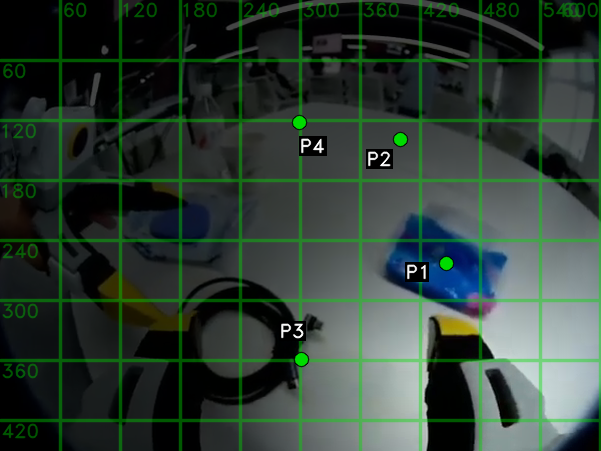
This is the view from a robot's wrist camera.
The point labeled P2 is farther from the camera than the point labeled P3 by 36.8 cm.
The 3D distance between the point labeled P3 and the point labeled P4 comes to 67.1 cm.
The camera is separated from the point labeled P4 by 64.6 cm.
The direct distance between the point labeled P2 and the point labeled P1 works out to 45.0 cm.
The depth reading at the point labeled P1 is 18.4 cm.
